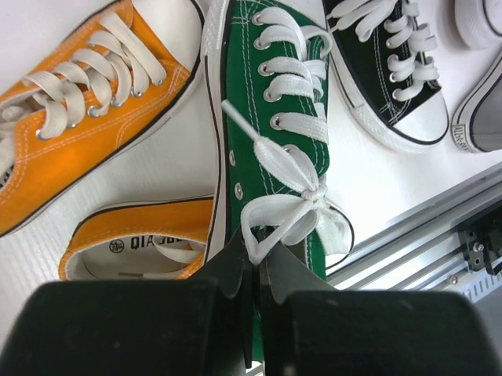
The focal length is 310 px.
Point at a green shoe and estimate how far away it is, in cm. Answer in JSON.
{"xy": [267, 47], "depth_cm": 15.5}
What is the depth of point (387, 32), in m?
0.27
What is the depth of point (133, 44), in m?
0.20
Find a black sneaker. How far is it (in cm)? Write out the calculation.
Position in the image: (386, 74)
Edge pixels: (339, 81), (433, 66)
Apparent size = √((433 − 339)² + (81 − 66)²) = 95 px
Physical size ≈ 8.6 cm
Distance from the camera = focal length × physical size / apparent size = 310 × 8.6 / 95 = 28.1 cm
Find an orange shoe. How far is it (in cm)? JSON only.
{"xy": [118, 77], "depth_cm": 20.2}
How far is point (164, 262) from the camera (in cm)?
23.0
